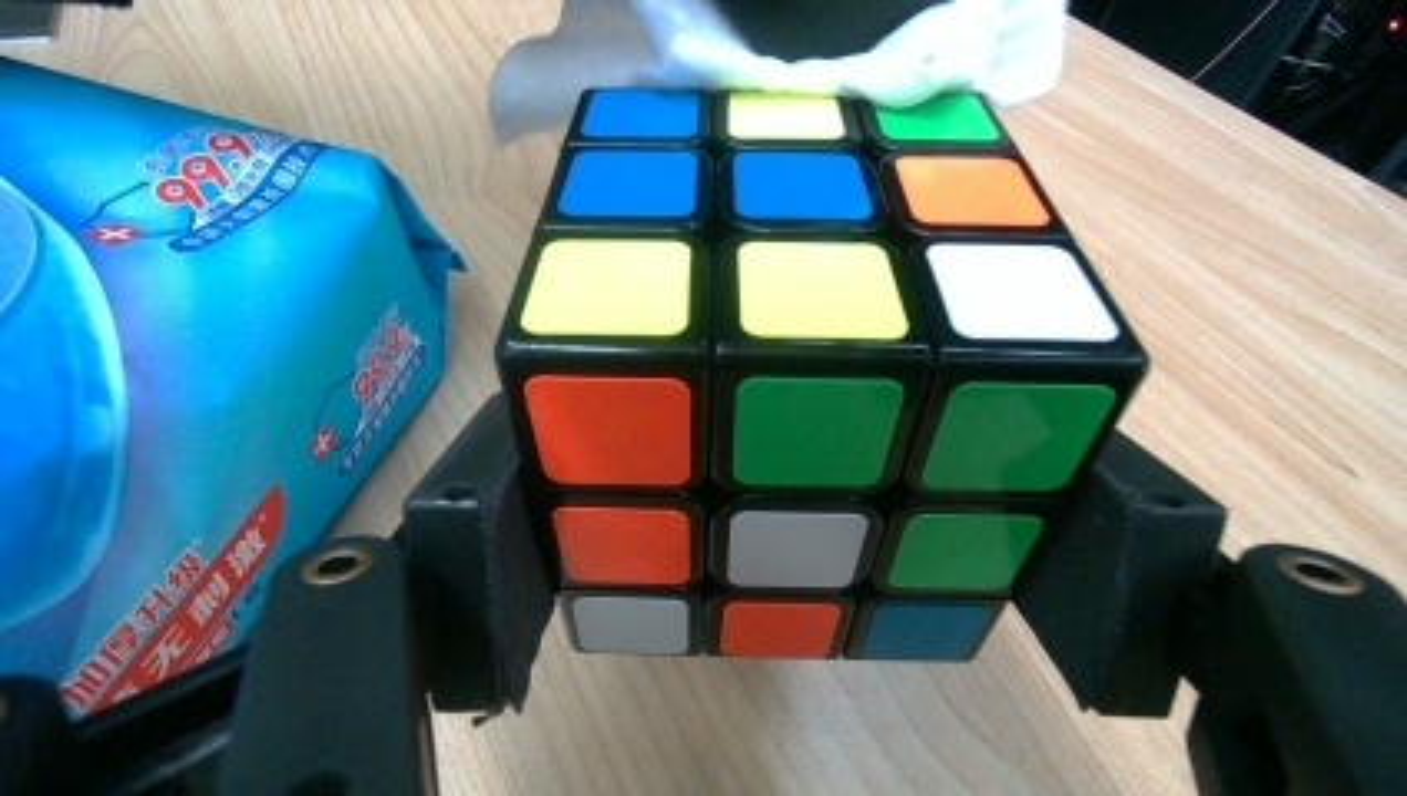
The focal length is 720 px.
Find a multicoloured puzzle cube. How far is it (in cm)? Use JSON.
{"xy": [824, 363], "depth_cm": 5.5}
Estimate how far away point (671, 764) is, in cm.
14.0
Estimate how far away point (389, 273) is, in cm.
15.7
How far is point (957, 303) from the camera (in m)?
0.058
